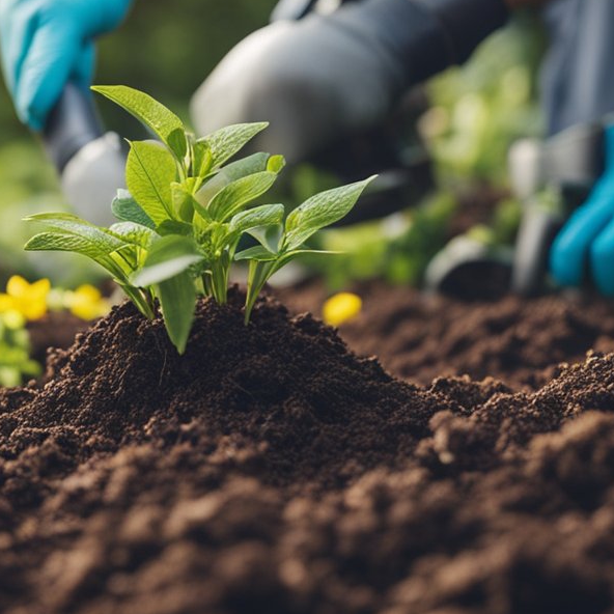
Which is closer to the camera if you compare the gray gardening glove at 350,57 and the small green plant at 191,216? That's the small green plant.
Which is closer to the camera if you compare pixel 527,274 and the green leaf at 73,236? That's the green leaf at 73,236.
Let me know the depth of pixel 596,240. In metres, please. It's about 0.921m away.
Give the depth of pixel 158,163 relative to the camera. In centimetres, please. Pixel 158,163 sits about 66.4cm away.
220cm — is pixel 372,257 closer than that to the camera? Yes
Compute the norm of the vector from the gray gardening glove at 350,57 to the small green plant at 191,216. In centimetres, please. Best guess: 24.9cm.
